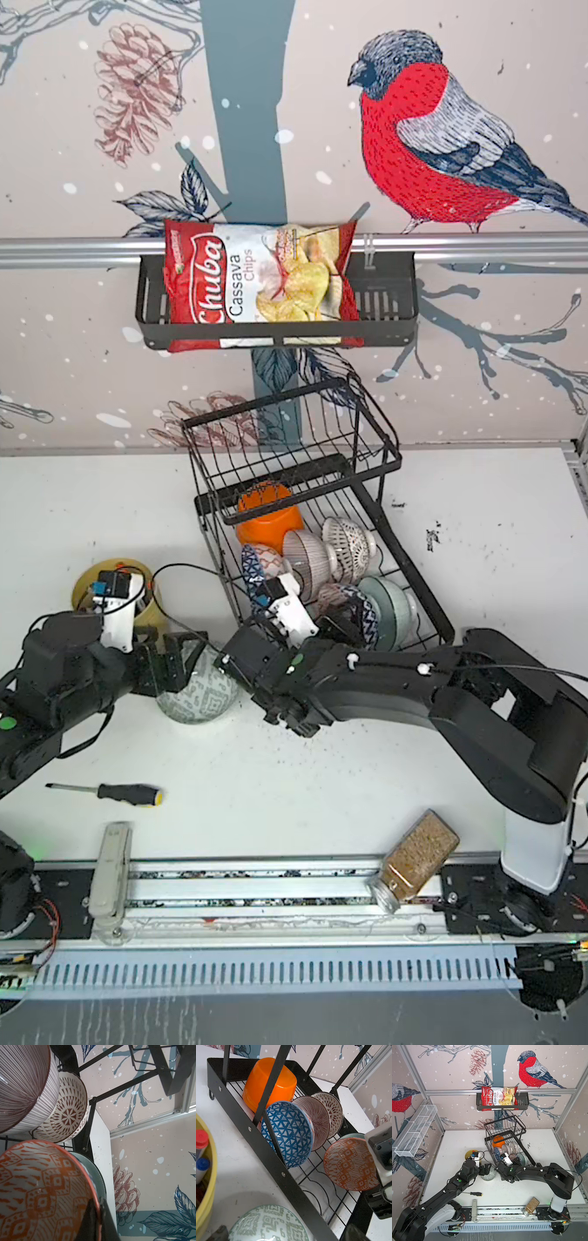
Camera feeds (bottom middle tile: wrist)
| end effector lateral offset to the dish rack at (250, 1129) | 61 mm to the left |
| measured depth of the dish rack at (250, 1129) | 227 mm |
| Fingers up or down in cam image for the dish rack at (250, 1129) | up |
